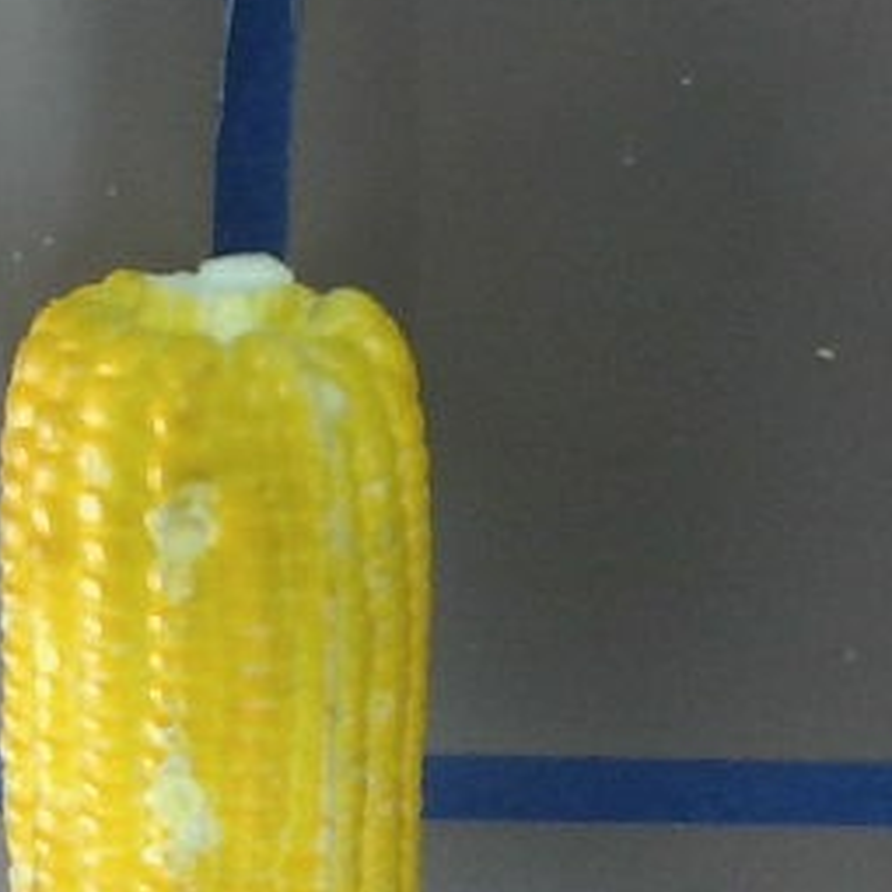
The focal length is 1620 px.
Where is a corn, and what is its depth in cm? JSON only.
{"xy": [215, 459], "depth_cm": 17.1}
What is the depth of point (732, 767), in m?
0.23
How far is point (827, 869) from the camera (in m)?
0.24
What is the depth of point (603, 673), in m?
0.23
